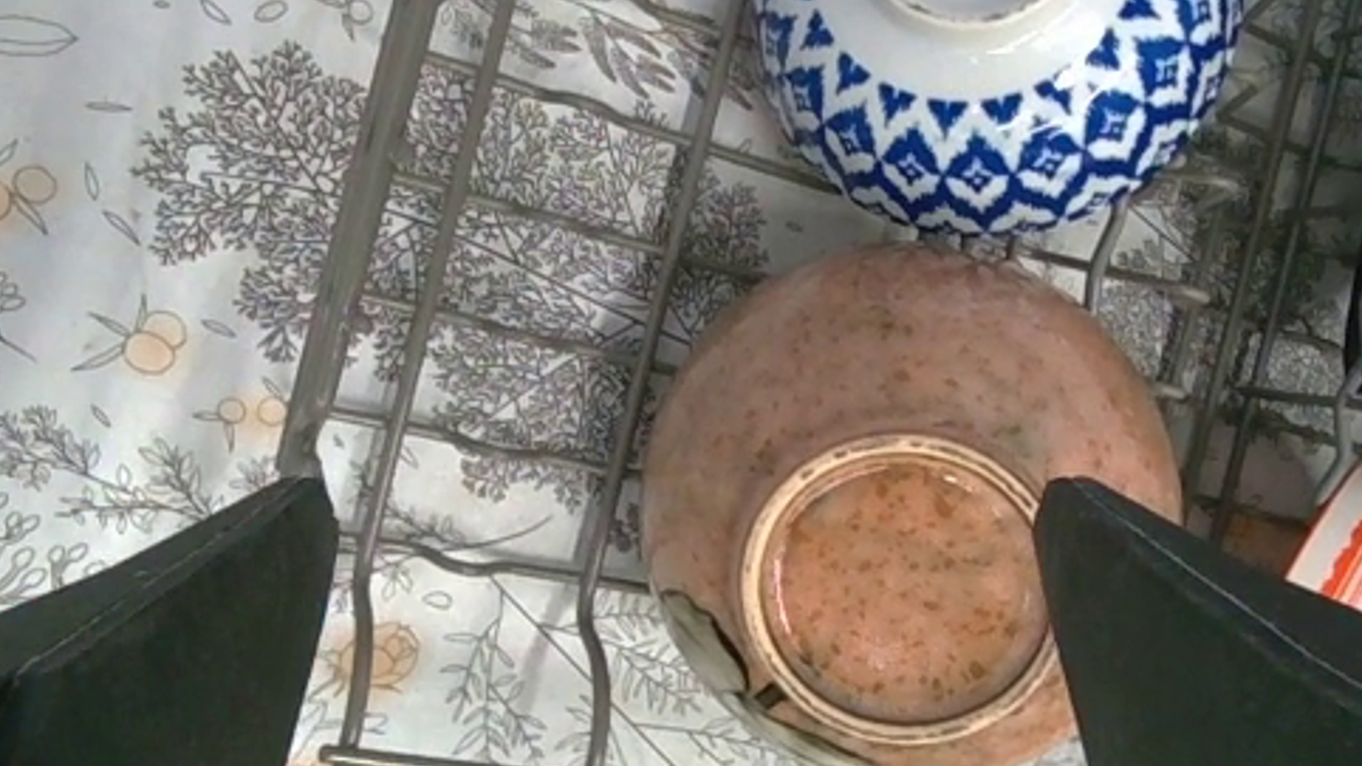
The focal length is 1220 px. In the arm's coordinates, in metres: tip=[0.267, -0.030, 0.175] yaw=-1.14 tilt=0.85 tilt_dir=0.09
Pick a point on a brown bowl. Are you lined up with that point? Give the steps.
Brown bowl: at (908, 383)
Where the gripper would land, going straight down: (462, 360)
Gap right in the picture: about 0.076 m
Gap up in the picture: about 0.001 m
Picture right, in the arm's axes = (cos(yaw), sin(yaw)) = (cos(-1.14), sin(-1.14)) = (0.418, -0.909)
Picture up, in the arm's axes = (-sin(yaw), cos(yaw)) = (0.909, 0.418)
Move = gap right * picture right + gap up * picture up = 0.076 * (0.418, -0.909) + 0.001 * (0.909, 0.418) = (0.033, -0.069) m
Target = tip + move = (0.267, -0.030) + (0.033, -0.069) = (0.300, -0.099) m
Distance to move = sqrt(0.033^2 + (-0.069)^2) = 0.076 m
Lined up (within 0.02 m)? 0.076 >= 0.02, so no
